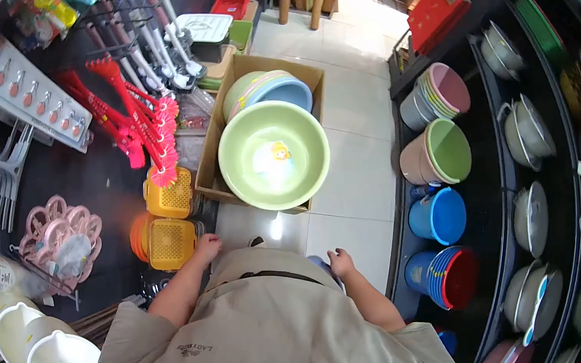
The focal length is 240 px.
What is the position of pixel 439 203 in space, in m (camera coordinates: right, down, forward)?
(0.895, 0.127, 1.218)

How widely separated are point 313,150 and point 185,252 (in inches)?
29.38

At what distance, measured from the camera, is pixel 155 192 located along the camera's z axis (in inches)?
38.84

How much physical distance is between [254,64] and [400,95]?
1.323 m

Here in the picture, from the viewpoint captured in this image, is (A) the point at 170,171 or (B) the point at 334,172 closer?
(A) the point at 170,171

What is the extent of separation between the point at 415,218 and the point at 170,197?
4.844ft

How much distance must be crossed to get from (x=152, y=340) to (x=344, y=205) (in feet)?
4.890

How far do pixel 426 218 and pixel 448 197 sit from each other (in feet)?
0.644

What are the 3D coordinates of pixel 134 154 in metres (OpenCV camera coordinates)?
(-0.613, -0.109, 0.786)

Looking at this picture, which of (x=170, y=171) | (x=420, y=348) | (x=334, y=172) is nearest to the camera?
(x=420, y=348)

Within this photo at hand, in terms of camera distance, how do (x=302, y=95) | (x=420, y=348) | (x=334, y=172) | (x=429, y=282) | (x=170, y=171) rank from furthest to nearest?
(x=334, y=172)
(x=429, y=282)
(x=302, y=95)
(x=170, y=171)
(x=420, y=348)

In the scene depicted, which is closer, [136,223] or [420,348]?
[420,348]

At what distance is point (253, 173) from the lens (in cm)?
82.2

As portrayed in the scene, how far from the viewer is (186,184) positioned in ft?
3.473

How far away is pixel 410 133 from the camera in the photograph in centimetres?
157.5

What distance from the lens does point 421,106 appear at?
1327mm

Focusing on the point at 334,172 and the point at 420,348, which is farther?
the point at 334,172

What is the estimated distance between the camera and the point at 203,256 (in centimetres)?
57.5

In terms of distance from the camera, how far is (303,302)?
1.029 feet

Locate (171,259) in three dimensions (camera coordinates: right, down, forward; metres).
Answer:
(-0.565, 0.375, 0.992)

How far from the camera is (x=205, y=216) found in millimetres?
1224

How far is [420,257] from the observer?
130.5cm

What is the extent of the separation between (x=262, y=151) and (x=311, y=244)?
914 mm
